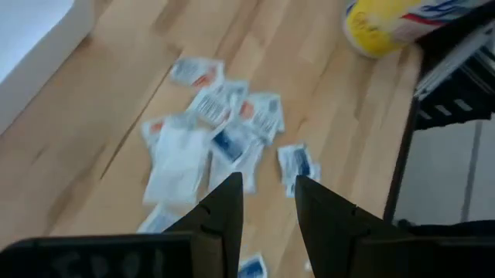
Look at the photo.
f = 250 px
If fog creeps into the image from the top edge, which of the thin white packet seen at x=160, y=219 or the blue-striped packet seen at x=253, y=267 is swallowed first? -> the thin white packet
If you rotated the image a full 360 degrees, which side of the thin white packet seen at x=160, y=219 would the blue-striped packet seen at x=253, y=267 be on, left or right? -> right
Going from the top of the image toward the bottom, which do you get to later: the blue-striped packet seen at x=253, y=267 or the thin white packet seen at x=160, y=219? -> the blue-striped packet
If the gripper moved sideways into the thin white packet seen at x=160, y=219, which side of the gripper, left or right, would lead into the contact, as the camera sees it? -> left
